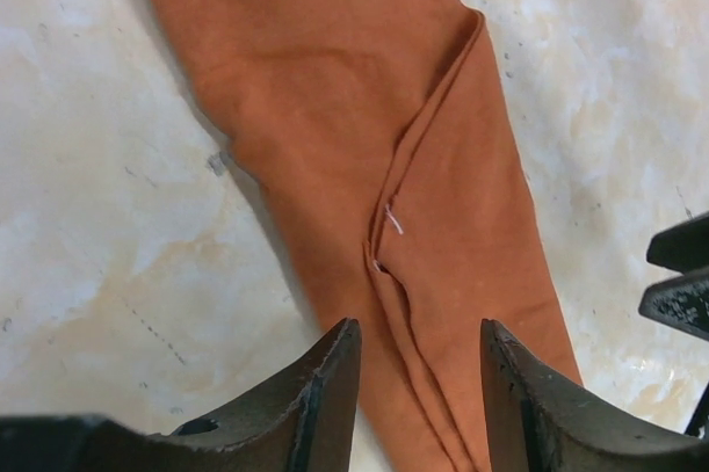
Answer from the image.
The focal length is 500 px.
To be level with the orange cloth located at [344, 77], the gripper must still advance 7 cm.
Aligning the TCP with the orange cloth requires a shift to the left.
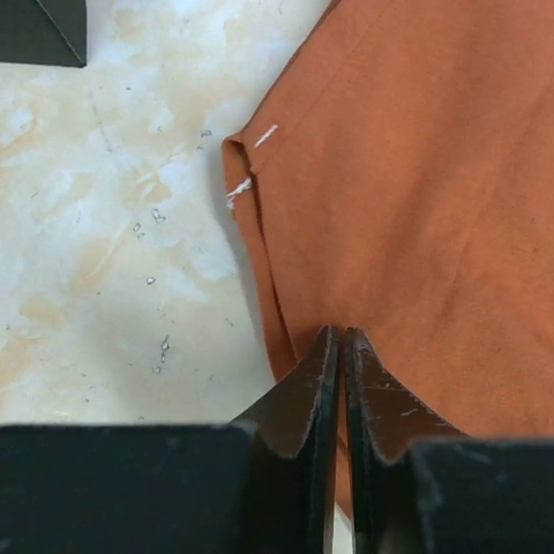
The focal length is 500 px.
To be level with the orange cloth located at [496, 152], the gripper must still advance 5 cm.
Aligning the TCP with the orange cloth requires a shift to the right.
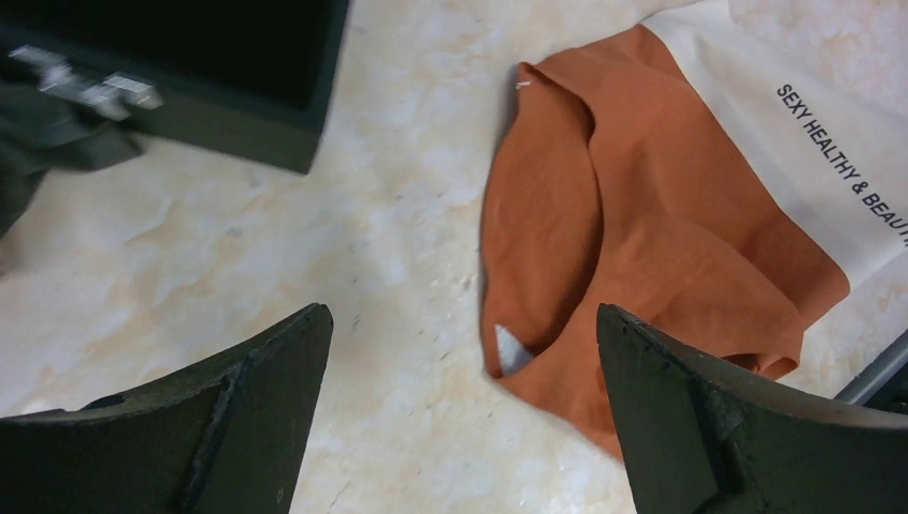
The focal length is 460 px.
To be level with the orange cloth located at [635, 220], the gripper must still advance 11 cm.
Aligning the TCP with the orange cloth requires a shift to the right.
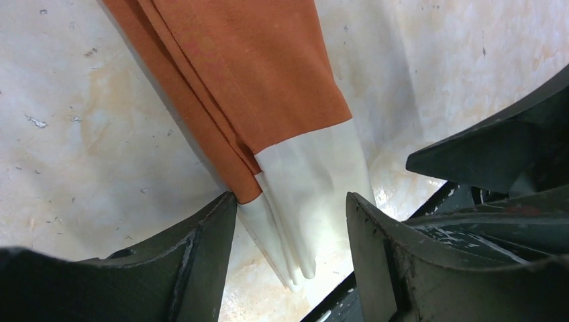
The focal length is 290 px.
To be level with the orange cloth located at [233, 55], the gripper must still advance 4 cm.
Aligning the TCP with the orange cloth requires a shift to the left.
